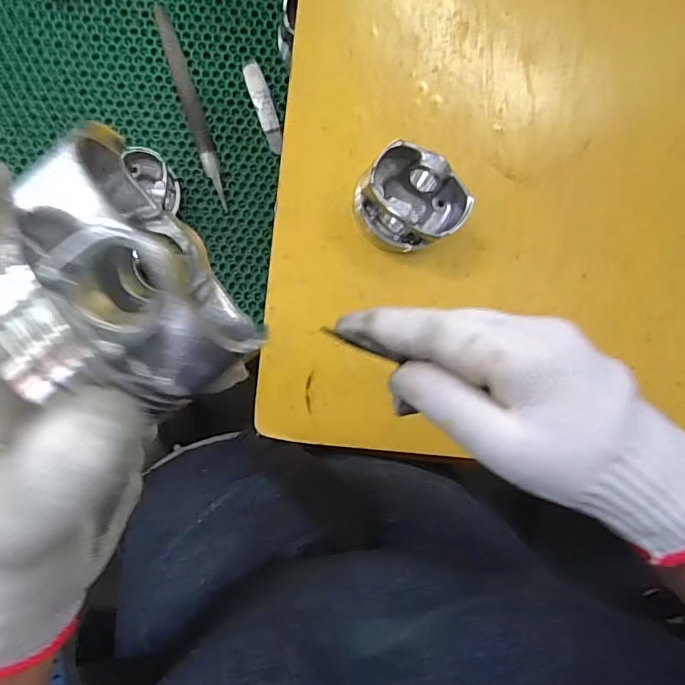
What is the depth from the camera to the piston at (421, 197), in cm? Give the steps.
Edge pixels: (387, 145), (450, 234)
Physical span parallel to the image plane ≈ 8.8 cm
Apparent span = √((450 - 387)² + (234 - 145)²) = 109 px
Focal length ≈ 530 px
Distance from the camera = focal length × physical span / apparent span = 530 × 8.8 / 109 = 42.8 cm
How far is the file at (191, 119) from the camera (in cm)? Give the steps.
Edge pixels: (156, 3), (227, 208)
Physical span parallel to the image plane ≈ 24.8 cm
Apparent span = √((227 - 156)² + (208 - 3)²) = 217 px
Distance from the camera = focal length × physical span / apparent span = 530 × 24.8 / 217 = 60.6 cm
